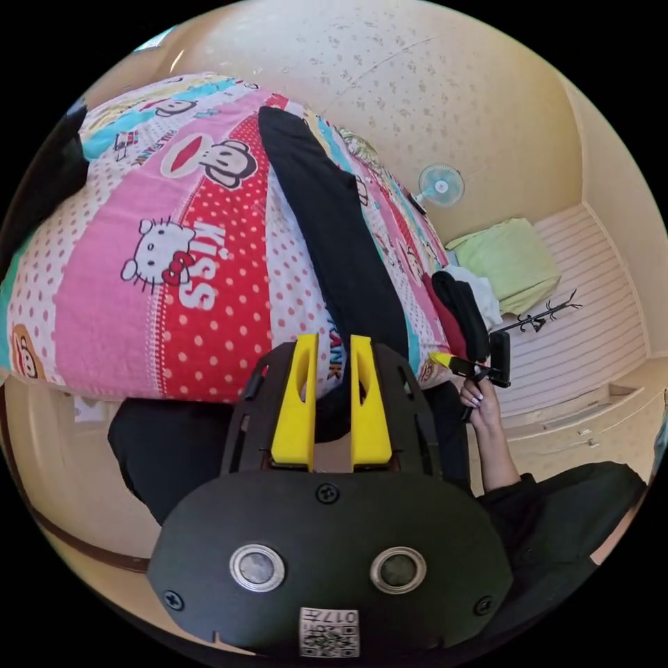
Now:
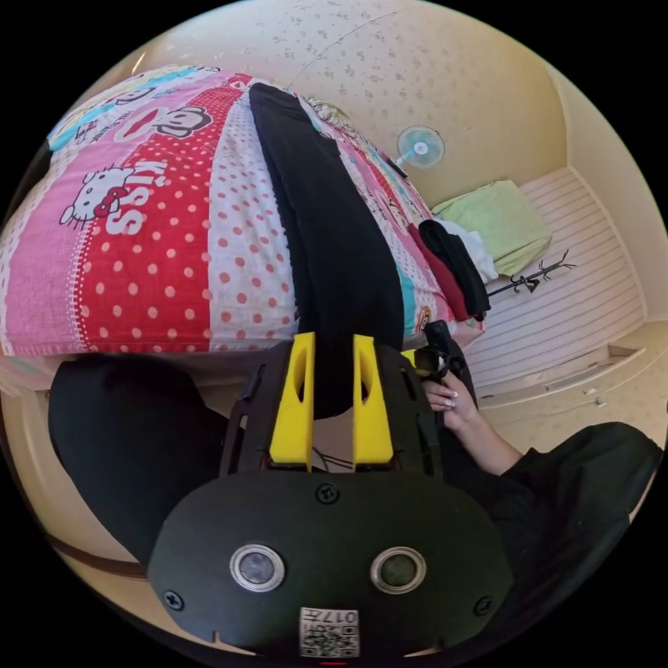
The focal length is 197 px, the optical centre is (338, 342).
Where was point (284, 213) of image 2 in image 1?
[325, 291]
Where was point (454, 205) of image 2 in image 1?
[468, 242]
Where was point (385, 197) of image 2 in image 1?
[404, 245]
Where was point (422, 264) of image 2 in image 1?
[431, 316]
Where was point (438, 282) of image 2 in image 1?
[444, 331]
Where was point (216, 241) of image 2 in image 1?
[276, 319]
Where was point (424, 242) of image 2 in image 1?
[435, 292]
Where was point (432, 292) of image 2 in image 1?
[437, 345]
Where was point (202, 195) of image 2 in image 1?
[262, 273]
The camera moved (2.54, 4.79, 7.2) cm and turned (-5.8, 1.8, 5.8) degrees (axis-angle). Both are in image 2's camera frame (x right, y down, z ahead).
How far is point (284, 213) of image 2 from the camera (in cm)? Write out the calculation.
Same point in image 1: (325, 291)
Lens distortion: too large to triangulate
Depth by eye ≈ 18.8 cm
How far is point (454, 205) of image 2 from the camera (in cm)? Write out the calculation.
Same point in image 1: (468, 242)
Lens distortion: too large to triangulate
Depth by eye ≈ 166.5 cm
